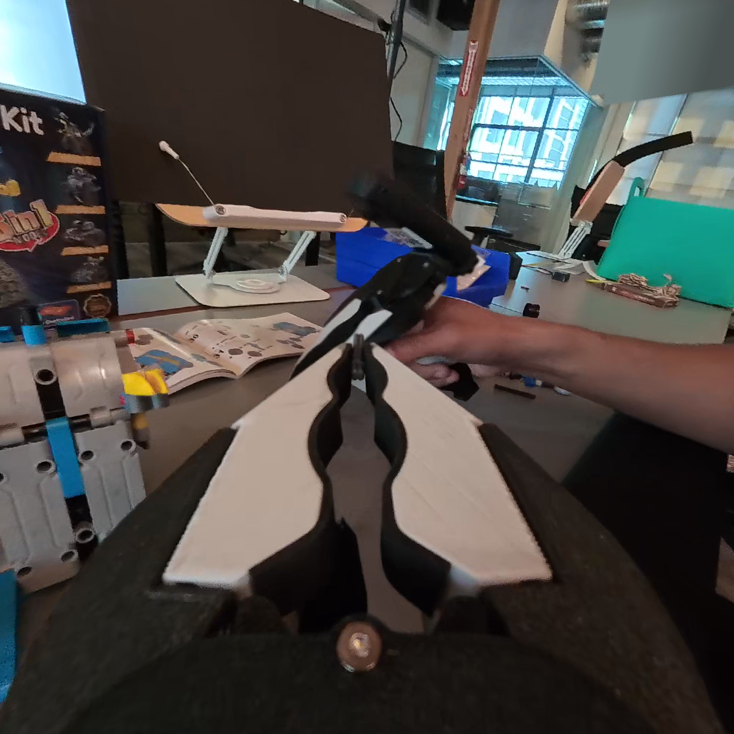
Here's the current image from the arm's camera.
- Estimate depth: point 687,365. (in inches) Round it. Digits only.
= 14
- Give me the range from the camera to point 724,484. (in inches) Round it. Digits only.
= 13
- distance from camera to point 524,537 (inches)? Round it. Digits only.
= 3
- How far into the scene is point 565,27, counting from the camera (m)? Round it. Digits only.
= 5.05
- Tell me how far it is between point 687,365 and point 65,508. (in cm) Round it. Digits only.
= 45
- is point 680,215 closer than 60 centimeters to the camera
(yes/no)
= No
